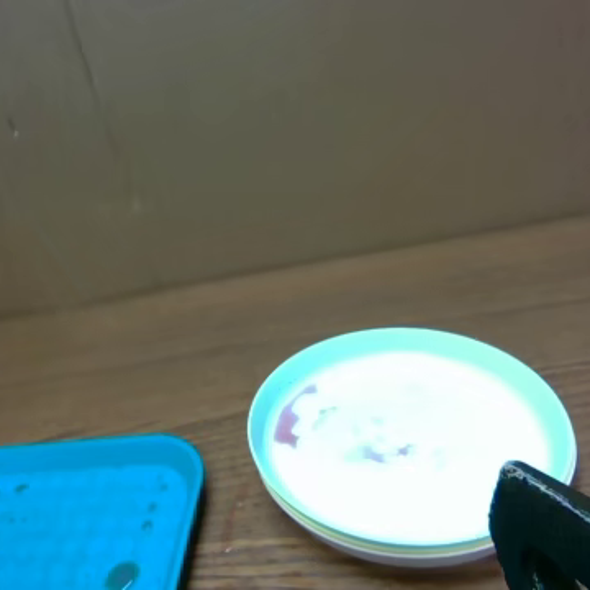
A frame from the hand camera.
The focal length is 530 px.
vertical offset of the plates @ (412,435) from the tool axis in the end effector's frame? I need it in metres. down 0.148m
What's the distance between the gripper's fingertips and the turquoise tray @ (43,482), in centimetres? ~33.6cm
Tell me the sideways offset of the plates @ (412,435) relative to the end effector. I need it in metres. right 0.110m
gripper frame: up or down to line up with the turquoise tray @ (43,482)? down
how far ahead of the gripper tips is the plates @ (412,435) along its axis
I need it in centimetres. ~19.5cm
